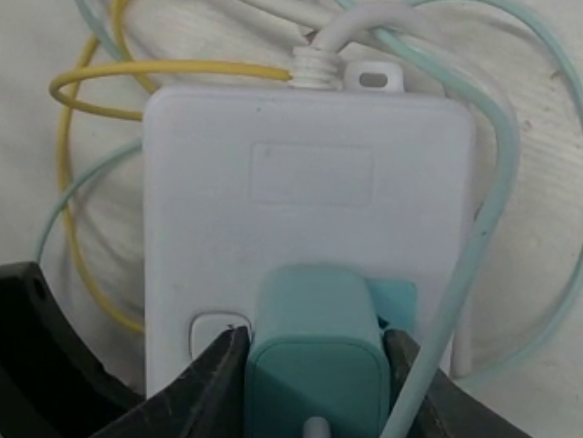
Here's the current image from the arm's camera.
the point at (72, 150) camera depth (cm): 27.0
the teal plug at (313, 362) camera depth (cm): 12.0
the point at (322, 295) camera depth (cm): 13.7
the point at (327, 136) camera depth (cm): 15.4
the point at (426, 124) camera depth (cm): 15.3
the point at (42, 110) camera depth (cm): 27.3
